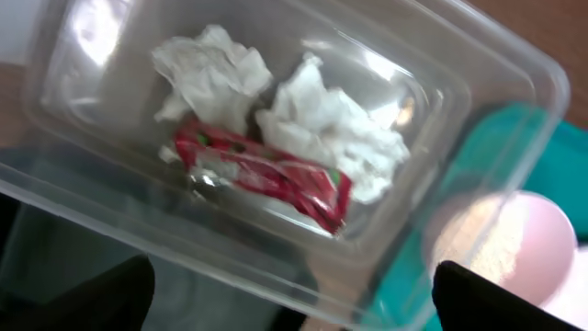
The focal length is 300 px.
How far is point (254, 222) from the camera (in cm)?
27.1
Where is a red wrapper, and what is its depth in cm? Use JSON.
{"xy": [255, 166], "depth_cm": 22.1}
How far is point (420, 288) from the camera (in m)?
0.297
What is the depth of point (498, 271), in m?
0.280
